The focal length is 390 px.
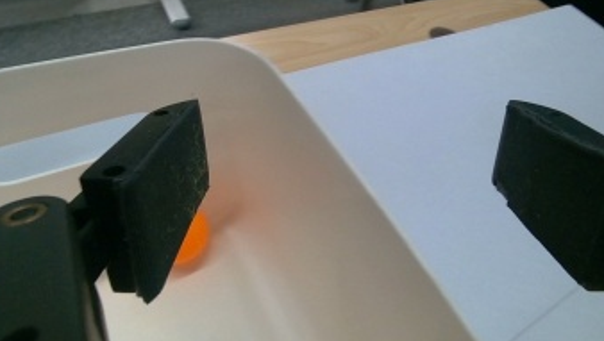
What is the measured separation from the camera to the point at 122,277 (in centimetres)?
7.9

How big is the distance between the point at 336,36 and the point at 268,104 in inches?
13.11

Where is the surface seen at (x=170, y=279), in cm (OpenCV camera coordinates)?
(-8.5, 7.1, 26.0)

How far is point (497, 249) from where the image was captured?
0.994 ft

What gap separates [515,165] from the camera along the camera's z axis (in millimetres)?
95

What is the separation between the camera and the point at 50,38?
138.3 cm

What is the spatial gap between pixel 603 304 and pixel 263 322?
25.9 cm

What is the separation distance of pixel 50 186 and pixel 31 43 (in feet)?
4.802

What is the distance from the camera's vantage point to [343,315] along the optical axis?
202 mm

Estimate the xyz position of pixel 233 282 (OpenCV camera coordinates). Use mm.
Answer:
(-45, 74, 262)

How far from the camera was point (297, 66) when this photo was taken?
43.8 centimetres

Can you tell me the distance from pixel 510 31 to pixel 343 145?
0.345m

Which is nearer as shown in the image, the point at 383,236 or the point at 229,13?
the point at 383,236

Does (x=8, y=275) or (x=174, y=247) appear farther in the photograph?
(x=174, y=247)

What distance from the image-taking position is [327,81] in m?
0.397

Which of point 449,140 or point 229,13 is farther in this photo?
point 229,13

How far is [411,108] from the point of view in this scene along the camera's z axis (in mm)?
389
